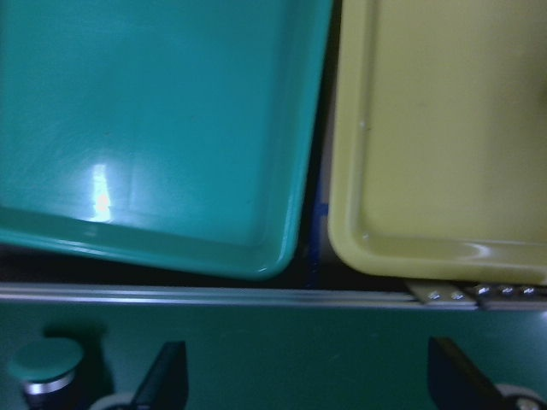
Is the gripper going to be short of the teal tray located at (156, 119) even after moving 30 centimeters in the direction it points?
No.
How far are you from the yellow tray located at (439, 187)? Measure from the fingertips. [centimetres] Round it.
Roughly 19 centimeters.
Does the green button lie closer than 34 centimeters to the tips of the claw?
Yes.
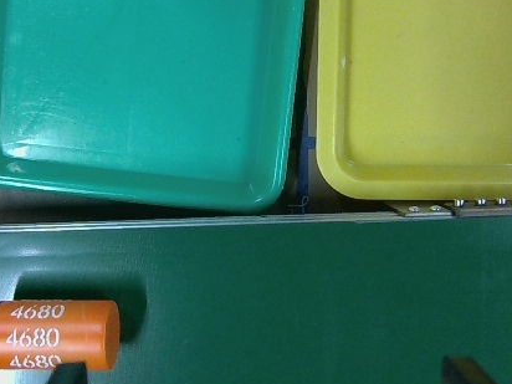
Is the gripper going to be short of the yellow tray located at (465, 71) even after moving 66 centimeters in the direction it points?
No.
